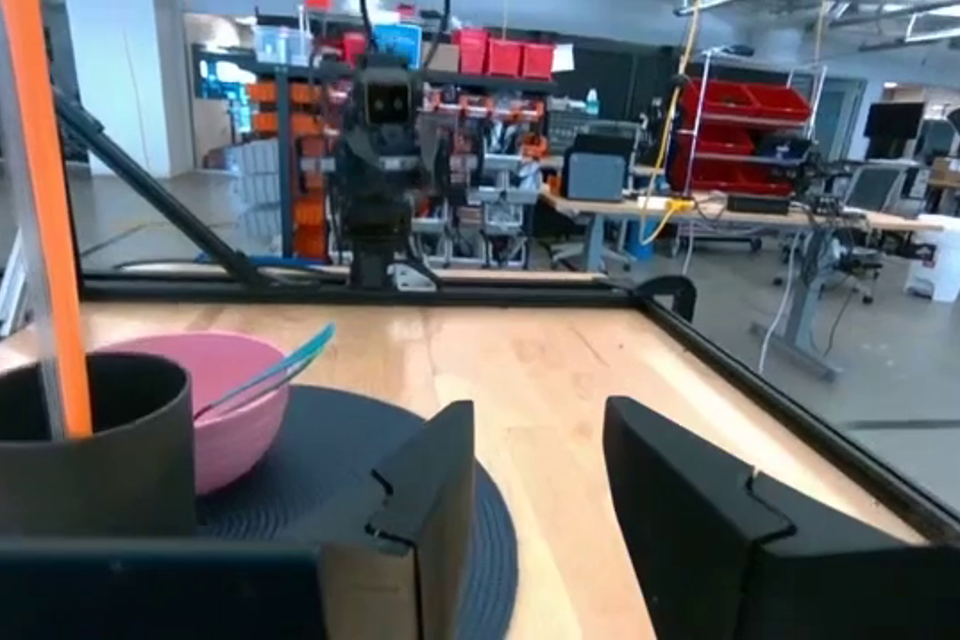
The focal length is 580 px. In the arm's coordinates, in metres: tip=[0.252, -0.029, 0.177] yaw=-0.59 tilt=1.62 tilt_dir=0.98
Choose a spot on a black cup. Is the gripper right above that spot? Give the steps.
Black cup: at (104, 485)
Spot straight below the gripper: below the picture
Error right in the picture ≈ -0.137 m
Error up in the picture ≈ 0.073 m
Picture right, in the arm's axes = (cos(yaw), sin(yaw)) = (cos(-0.59), sin(-0.59)) = (0.831, -0.556)
Picture up, in the arm's axes = (-sin(yaw), cos(yaw)) = (0.556, 0.831)
Move = error right × picture right + error up × picture up = -0.137 × (0.831, -0.556) + 0.073 × (0.556, 0.831) = (-0.073, 0.137) m
Target = tip + move = (0.252, -0.029) + (-0.073, 0.137) = (0.179, 0.108) m
Length of the move = √((-0.073)² + 0.137²) = 0.155 m
Lined up (within 0.02 m)? 0.155 ≥ 0.02, so no
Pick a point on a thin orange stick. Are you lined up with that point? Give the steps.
Thin orange stick: at (72, 351)
Spot straight below the gripper: below the picture
Error right in the picture ≈ -0.136 m
Error up in the picture ≈ 0.067 m
Picture right, in the arm's axes = (cos(yaw), sin(yaw)) = (cos(-0.59), sin(-0.59)) = (0.831, -0.556)
Picture up, in the arm's axes = (-sin(yaw), cos(yaw)) = (0.556, 0.831)
Move = error right × picture right + error up × picture up = -0.136 × (0.831, -0.556) + 0.067 × (0.556, 0.831) = (-0.076, 0.131) m
Target = tip + move = (0.252, -0.029) + (-0.076, 0.131) = (0.176, 0.102) m
Length of the move = √((-0.076)² + 0.131²) = 0.151 m
Lined up (within 0.02 m)? 0.151 ≥ 0.02, so no
